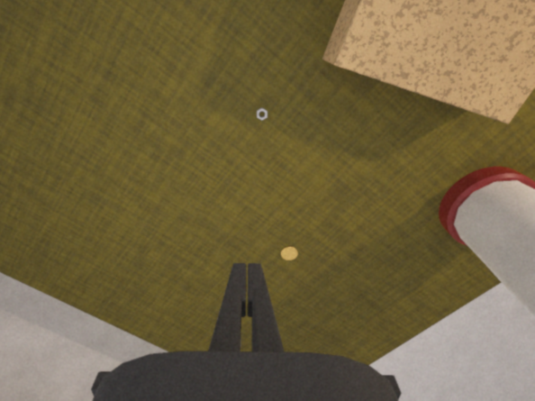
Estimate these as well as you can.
**Work out how far left or right the nut is from the claw. [meters]**
right by 0.012 metres

**Work out how far left or right the box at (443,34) is from the claw. [meters]**
right by 0.137 metres

**Work out how far left or right the coin is from the claw. [meters]**
right by 0.050 metres

**Work out how far left or right the point at (161,162) is from the claw. [meters]**
left by 0.091 metres

**Work out how far left or right the point at (301,102) is from the claw. [meters]**
right by 0.050 metres

**Work out how far left or right the point at (195,338) is from the claw. [meters]**
left by 0.076 metres

**How much farther forward along the gripper's pointing direction is the nut than the fingertips in meters?**
0.176 metres

